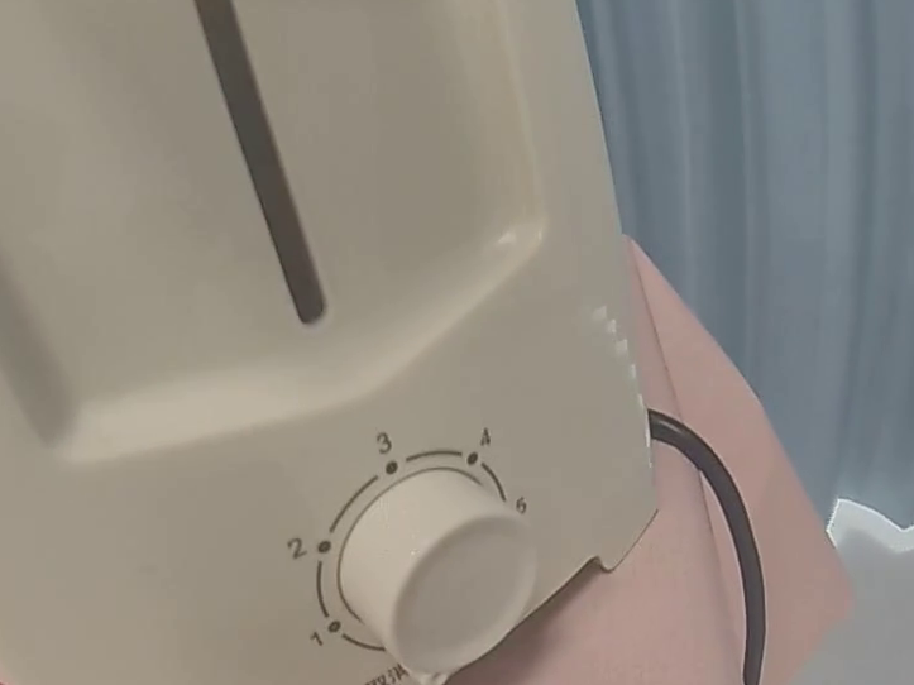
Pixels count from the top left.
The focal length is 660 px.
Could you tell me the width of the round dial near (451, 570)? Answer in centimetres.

Approximately 3 centimetres.

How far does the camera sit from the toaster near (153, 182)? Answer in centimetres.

It's roughly 7 centimetres from the lens.

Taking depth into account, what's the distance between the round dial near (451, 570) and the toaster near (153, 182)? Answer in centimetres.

I get 6 centimetres.

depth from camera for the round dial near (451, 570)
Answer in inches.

Its depth is about 4 inches.

